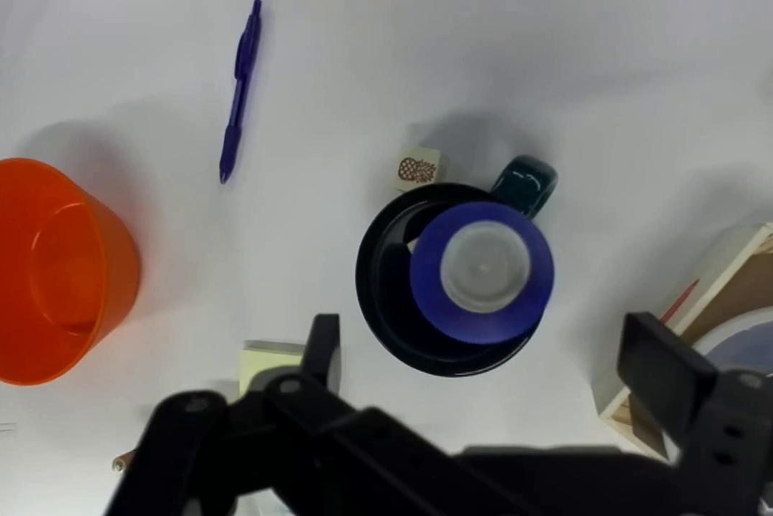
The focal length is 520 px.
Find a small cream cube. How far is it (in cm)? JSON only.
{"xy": [422, 163], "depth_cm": 34.0}
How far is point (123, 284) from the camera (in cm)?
41.0
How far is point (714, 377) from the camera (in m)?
0.12
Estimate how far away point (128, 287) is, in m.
0.42
